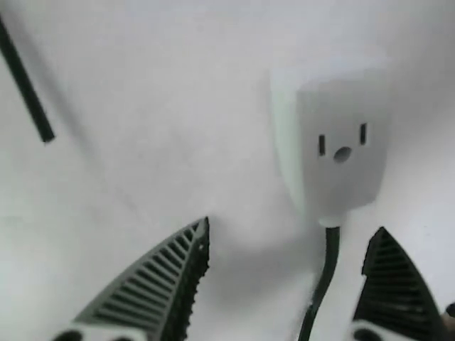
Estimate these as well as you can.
Can you estimate how wide the outlet socket actually is? (in mm) Reply in plain English. Close to 40 mm.
